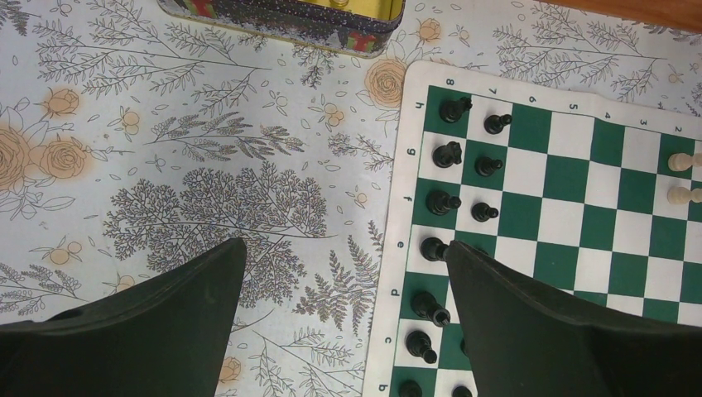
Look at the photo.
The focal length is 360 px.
### Depth of point (508,218) from the viewer? Answer in a sentence.
The distance from the camera to point (508,218) comes out to 29.1 centimetres.

### is point (148,318) nearer to camera compared to point (660,203)
Yes or no?
yes

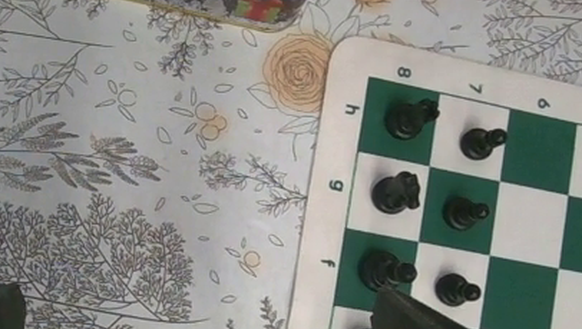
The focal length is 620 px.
### Depth of point (409,60) from the viewer? Answer in a sentence.
The distance from the camera to point (409,60) comes out to 31.5 centimetres.

### is point (159,321) nearer to camera compared to point (478,50)
Yes or no?
yes

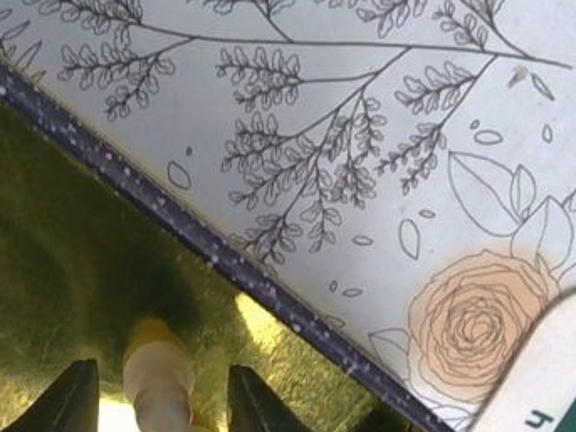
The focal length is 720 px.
### Depth of point (418,155) from the viewer? Answer in a sentence.
The distance from the camera to point (418,155) comes out to 17.3 centimetres.

### is point (26,165) nearer to camera compared to point (434,237)
Yes or no?
yes

